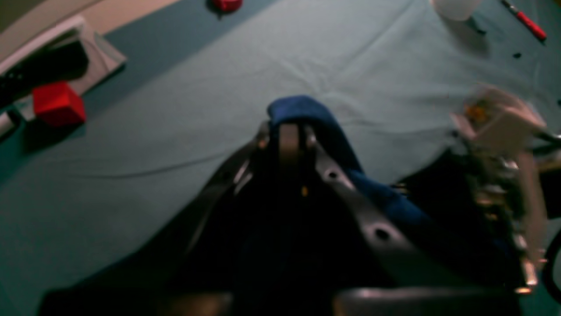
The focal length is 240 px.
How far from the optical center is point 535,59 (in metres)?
0.41

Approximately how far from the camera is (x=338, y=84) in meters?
0.32

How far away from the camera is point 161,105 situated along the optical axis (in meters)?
0.27

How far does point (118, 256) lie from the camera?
0.665 ft

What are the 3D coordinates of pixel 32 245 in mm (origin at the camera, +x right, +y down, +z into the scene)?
(-214, 72, 196)

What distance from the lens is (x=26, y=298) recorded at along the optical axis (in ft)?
0.60

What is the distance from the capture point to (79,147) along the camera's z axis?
0.23m

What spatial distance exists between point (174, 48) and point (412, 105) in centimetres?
32.0

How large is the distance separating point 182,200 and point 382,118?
25.4 centimetres

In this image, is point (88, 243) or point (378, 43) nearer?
point (88, 243)

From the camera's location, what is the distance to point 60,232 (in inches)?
8.00

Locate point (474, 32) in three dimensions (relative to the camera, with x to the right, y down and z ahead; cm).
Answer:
(33.0, -22.3, 41.0)

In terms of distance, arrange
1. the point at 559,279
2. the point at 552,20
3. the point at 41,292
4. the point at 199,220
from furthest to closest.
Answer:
the point at 552,20 > the point at 559,279 > the point at 41,292 > the point at 199,220

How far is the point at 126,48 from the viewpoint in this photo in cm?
29.0

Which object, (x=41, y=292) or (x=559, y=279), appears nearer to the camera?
(x=41, y=292)

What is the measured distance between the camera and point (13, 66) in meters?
0.25

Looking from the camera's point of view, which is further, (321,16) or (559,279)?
(321,16)

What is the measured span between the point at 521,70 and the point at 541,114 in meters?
0.09

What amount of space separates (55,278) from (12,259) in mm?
41

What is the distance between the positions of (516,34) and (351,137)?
0.43m

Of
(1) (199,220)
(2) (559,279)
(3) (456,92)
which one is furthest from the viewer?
(3) (456,92)

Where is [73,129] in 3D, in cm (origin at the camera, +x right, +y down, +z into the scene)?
(-21.6, -3.2, 24.1)

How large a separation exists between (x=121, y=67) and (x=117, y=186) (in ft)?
0.48
